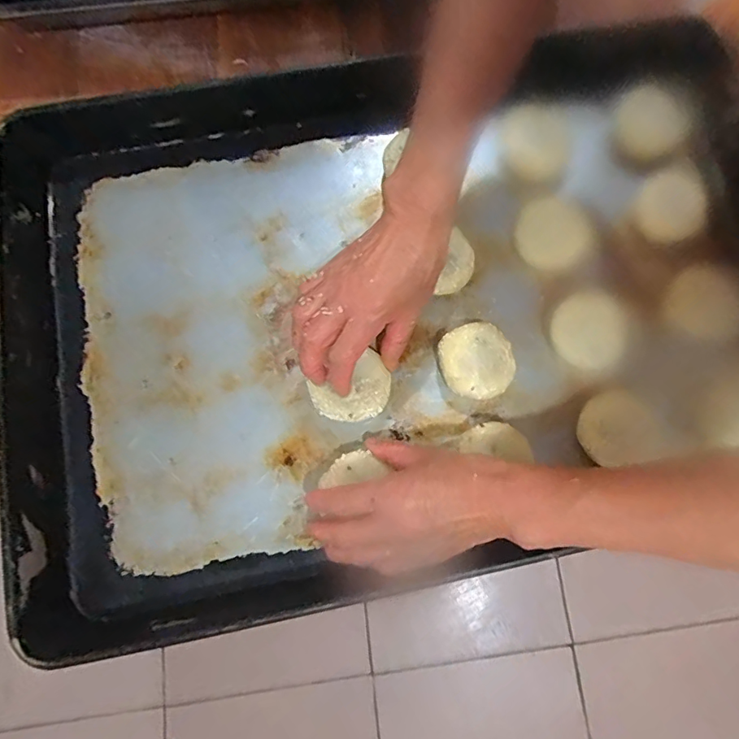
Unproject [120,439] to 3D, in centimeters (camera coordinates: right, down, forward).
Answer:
(-18.5, 5.2, 39.0)

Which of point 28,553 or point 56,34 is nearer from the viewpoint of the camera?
point 28,553

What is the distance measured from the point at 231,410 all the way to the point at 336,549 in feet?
0.446

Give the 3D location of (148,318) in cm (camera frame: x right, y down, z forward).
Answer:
(-17.3, -4.1, 40.5)

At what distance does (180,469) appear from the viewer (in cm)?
38.6

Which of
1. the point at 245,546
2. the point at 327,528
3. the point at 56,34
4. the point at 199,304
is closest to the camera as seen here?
the point at 327,528

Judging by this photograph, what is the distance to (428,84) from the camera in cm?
30.3

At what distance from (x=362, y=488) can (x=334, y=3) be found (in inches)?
18.70

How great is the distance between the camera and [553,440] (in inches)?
14.78

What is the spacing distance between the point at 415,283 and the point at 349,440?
0.444ft

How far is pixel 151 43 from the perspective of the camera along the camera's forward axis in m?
0.529

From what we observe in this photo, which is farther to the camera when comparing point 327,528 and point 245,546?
point 245,546

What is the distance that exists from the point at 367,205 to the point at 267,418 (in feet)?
0.645

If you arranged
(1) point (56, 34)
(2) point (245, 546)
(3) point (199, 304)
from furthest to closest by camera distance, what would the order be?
1. (1) point (56, 34)
2. (3) point (199, 304)
3. (2) point (245, 546)

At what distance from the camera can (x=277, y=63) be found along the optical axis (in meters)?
0.517

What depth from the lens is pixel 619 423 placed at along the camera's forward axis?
358 mm

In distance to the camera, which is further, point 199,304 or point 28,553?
point 199,304

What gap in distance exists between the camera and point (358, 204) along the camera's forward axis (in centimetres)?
42.2

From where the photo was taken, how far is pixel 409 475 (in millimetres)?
312

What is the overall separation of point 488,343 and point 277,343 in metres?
0.168

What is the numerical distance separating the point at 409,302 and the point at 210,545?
22.7 centimetres

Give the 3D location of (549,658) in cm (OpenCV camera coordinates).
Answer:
(41.7, 66.5, 110.9)

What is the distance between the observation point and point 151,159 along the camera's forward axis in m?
0.442
